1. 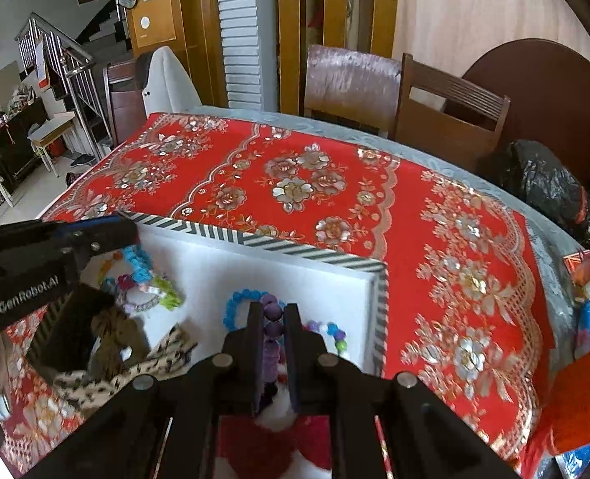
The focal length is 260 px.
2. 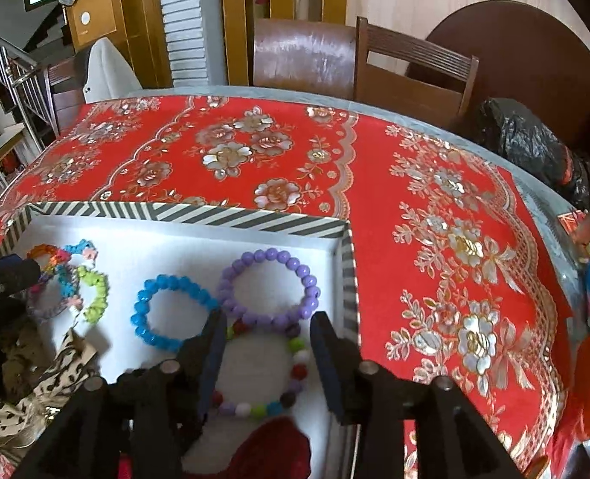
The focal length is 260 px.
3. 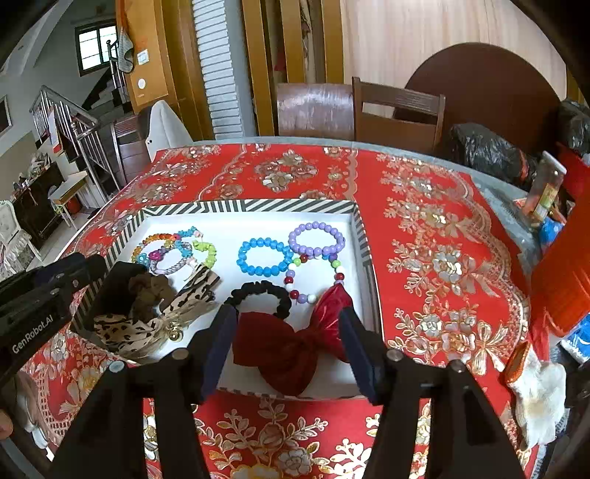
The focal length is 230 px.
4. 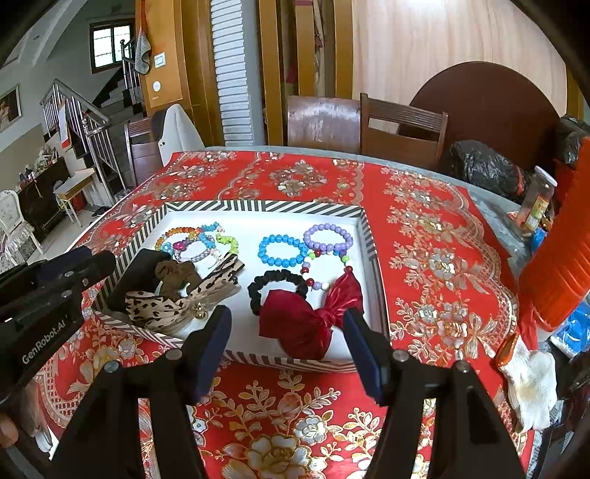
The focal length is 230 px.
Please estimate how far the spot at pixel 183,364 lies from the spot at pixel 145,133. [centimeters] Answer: 124.5
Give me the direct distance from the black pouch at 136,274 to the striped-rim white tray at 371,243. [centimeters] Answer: 29.3
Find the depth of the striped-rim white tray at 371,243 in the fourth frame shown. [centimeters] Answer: 26.1
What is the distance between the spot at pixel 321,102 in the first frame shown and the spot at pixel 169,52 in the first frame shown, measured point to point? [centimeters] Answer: 60.0
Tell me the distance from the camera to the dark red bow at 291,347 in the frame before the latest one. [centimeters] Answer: 16.8
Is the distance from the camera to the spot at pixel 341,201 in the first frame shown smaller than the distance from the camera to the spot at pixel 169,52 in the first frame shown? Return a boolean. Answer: true
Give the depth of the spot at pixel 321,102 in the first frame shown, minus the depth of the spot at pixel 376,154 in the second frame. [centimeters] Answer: 54.9
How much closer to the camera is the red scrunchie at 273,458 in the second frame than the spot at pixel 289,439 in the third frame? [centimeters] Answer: 4.7
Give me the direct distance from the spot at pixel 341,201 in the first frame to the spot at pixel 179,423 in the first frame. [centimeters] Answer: 33.0
